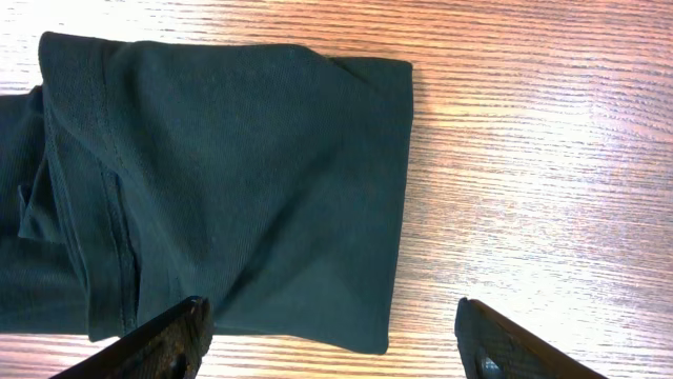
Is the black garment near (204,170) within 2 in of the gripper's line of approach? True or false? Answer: false
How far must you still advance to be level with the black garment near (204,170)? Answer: 84 mm
